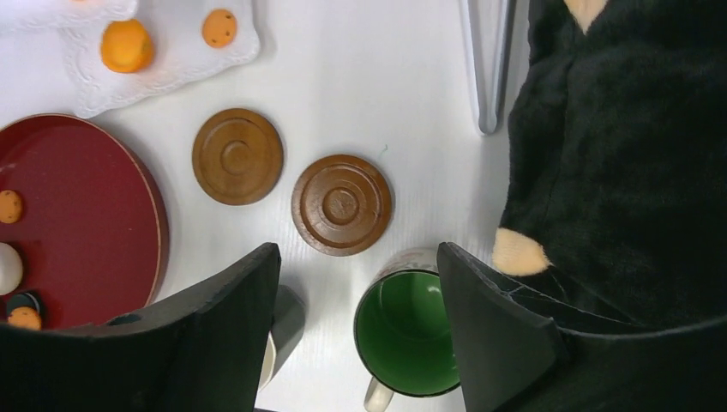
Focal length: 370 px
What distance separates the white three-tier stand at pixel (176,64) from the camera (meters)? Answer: I'd estimate 0.431 meters.
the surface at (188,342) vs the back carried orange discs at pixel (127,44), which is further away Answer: The back carried orange discs at pixel (127,44) is further away.
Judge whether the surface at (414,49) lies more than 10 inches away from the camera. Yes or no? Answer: Yes
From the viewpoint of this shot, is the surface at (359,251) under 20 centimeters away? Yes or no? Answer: No
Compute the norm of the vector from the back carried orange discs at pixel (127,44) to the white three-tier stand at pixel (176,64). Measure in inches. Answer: Just about 2.1 inches.
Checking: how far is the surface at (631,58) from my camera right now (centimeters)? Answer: 21.2 centimeters, roughly.
